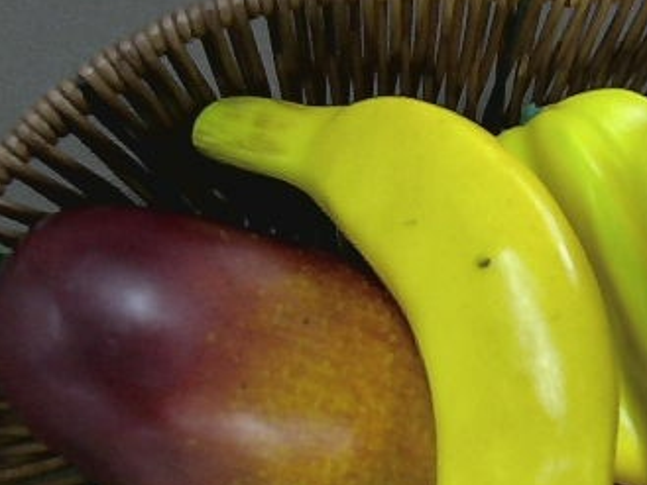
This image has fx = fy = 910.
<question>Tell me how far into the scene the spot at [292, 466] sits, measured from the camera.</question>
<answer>182 mm.</answer>
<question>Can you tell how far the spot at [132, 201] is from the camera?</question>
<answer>227 mm.</answer>
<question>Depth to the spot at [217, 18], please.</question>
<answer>201 mm.</answer>
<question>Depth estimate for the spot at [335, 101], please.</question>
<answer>228 mm.</answer>
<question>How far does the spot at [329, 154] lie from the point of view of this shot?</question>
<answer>192 mm.</answer>
